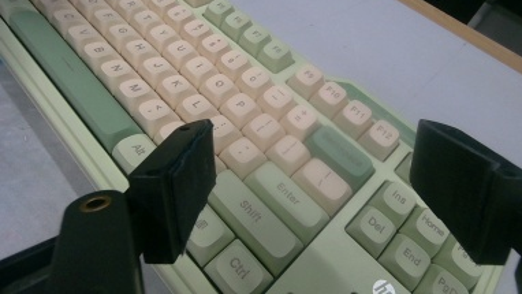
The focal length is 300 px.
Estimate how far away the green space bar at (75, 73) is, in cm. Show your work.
Real size ≈ 1.7 cm
Edge pixels: (59, 88), (85, 66)
Size in the image = sqrt((85 - 59)^2 + (88 - 66)^2) = 34 px
Depth = focal length * real size / size in the image = 300 * 1.7 / 34 = 15.0 cm
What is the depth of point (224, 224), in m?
0.126
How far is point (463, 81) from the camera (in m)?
0.290
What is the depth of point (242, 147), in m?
0.148
